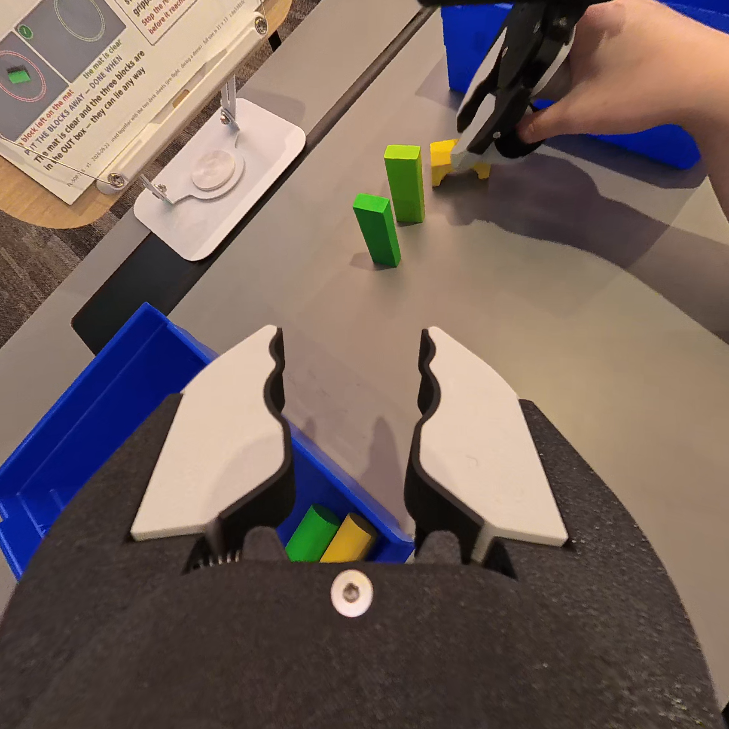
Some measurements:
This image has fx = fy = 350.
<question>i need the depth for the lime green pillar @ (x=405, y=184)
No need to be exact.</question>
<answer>32 centimetres</answer>
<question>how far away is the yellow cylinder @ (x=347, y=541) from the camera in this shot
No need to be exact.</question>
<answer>28 centimetres</answer>
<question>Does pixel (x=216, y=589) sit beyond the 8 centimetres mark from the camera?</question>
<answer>no</answer>
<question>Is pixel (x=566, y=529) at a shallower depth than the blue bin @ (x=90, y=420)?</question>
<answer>yes</answer>
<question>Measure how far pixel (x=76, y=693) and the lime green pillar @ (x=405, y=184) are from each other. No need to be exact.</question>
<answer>35 centimetres</answer>
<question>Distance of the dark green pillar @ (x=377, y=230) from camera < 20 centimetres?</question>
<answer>no</answer>
